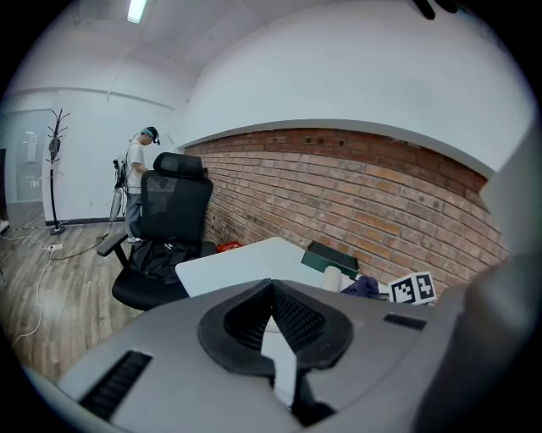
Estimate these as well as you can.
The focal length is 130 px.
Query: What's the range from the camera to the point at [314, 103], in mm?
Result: 504 millimetres
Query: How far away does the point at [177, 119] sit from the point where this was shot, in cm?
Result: 179.2 centimetres
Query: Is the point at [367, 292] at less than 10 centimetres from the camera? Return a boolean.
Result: false
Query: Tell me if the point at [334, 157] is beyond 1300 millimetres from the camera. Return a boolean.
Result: false
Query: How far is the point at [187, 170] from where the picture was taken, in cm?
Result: 81.1 centimetres
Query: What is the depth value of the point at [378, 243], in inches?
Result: 19.6 inches
